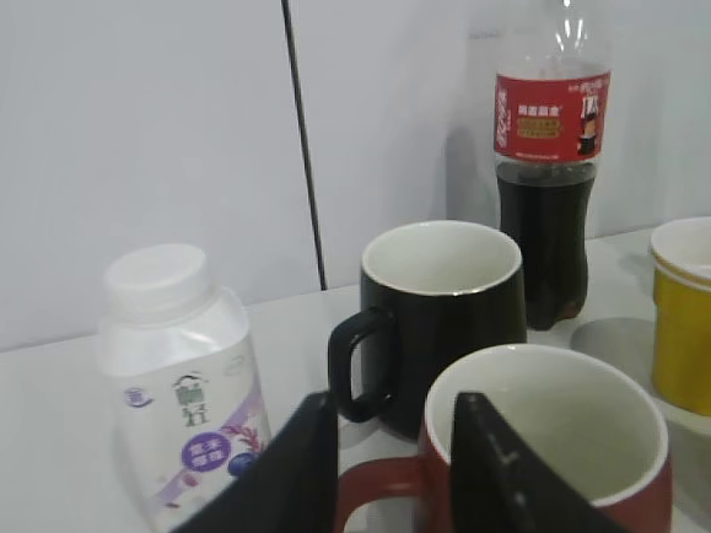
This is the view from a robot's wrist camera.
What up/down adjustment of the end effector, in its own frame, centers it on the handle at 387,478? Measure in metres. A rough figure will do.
The gripper should go 0.06 metres down.
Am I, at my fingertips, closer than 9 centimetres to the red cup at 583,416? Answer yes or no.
no
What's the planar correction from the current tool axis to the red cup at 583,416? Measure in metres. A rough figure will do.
You'd move 0.07 metres right and 0.05 metres down.
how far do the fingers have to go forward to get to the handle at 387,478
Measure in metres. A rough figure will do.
Around 0.07 metres forward.
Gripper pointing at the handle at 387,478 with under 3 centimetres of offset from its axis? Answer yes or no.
no
